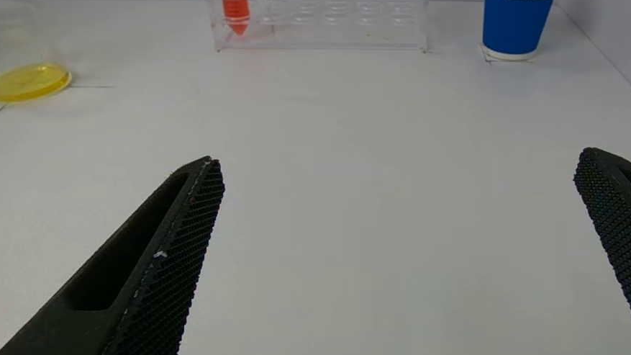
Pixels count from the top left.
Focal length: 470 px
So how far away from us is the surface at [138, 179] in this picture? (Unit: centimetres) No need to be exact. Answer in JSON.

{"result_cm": 36}

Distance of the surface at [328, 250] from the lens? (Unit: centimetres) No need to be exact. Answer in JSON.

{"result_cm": 29}

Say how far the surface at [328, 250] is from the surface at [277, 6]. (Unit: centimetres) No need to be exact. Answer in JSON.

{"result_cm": 41}

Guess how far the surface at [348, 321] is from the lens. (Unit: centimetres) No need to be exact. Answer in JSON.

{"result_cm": 25}

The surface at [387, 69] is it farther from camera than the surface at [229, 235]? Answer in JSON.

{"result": true}

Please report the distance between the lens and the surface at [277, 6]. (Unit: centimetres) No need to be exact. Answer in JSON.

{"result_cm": 60}

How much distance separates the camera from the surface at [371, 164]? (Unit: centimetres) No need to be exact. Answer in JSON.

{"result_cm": 36}

